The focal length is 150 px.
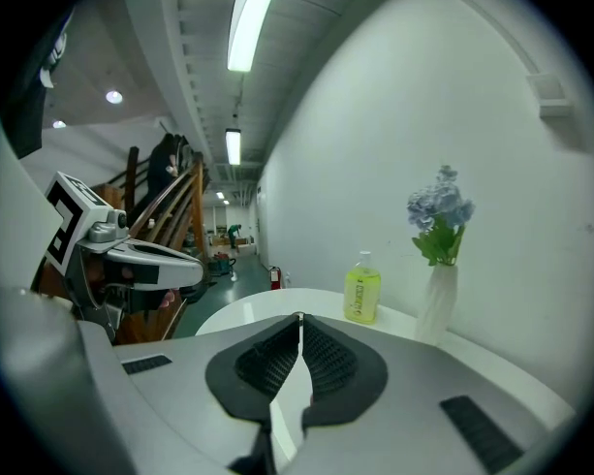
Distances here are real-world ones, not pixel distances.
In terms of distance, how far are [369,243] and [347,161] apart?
1.344 feet

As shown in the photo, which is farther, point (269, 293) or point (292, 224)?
point (292, 224)

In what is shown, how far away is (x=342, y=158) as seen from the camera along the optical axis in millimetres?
676

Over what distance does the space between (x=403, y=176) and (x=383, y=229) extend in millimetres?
198

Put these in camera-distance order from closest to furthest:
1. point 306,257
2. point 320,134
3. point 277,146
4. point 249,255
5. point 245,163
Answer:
point 320,134 → point 306,257 → point 277,146 → point 245,163 → point 249,255

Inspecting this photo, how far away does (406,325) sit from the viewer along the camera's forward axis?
0.321 metres

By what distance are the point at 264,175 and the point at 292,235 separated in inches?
72.59

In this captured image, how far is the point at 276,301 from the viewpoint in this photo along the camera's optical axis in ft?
1.710

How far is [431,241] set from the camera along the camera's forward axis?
0.200 metres

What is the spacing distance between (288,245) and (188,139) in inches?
89.25

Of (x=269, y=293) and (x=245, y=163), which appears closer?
(x=269, y=293)

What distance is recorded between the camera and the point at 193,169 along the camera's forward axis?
6.907 feet

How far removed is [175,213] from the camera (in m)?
1.491

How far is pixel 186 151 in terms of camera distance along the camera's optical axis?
1913 millimetres

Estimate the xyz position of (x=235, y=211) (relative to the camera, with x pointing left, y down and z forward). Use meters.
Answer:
(1.706, -0.723, 3.927)

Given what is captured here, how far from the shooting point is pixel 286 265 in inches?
66.56

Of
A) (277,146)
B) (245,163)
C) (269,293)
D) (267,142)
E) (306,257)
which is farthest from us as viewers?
(245,163)

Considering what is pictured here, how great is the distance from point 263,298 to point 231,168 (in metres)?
3.487

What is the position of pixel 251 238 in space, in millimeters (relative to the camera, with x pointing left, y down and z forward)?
(1299, 38, 4094)

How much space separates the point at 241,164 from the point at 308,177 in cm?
244.6

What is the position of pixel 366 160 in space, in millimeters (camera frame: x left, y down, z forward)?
(-286, -322, 535)

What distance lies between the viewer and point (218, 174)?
339.3 centimetres
